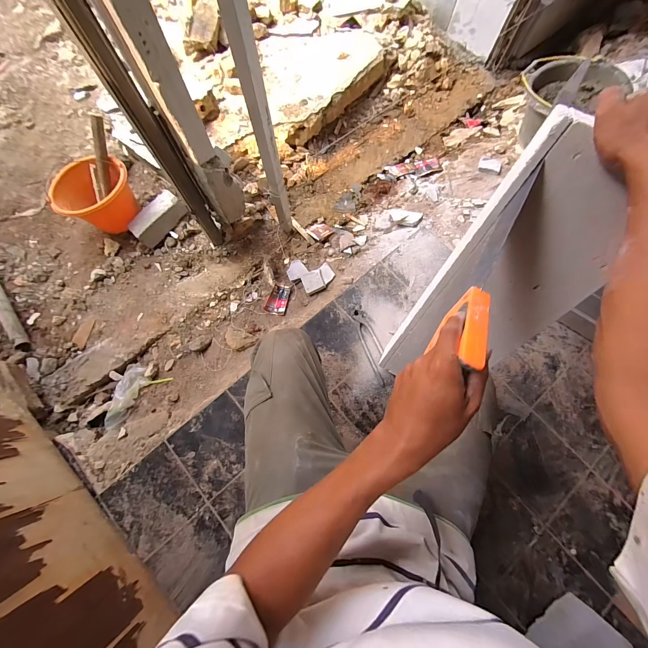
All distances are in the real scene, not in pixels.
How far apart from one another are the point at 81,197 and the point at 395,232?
3.562ft

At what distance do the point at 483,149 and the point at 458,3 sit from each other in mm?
711

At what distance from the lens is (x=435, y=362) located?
273mm

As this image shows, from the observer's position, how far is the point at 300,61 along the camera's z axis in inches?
45.51

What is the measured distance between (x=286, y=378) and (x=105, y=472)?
25.31 inches

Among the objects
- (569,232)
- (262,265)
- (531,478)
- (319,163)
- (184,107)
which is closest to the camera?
(569,232)

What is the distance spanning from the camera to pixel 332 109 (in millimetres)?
1101

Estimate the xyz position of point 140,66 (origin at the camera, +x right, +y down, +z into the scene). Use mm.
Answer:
(-319, -448, 505)

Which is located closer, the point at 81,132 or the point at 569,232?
the point at 569,232

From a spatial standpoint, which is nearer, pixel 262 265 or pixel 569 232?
pixel 569 232

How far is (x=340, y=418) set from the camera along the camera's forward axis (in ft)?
2.577

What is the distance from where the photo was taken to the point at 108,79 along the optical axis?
509 mm

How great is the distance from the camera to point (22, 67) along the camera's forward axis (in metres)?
1.294

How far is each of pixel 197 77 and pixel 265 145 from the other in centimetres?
82.8

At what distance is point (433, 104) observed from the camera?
48.95 inches

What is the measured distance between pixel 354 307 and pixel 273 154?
1.512 feet

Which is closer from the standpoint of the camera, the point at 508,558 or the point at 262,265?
the point at 508,558

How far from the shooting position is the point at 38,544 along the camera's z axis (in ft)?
1.797

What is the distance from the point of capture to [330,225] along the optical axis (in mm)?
1103

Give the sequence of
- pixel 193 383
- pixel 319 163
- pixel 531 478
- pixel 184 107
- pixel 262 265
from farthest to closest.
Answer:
pixel 319 163
pixel 262 265
pixel 193 383
pixel 531 478
pixel 184 107

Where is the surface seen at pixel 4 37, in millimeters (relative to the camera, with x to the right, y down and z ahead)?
(-1489, -1337, 1352)

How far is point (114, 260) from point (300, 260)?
2.200 ft

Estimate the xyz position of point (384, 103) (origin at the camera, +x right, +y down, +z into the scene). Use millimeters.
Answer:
(258, -936, 1229)
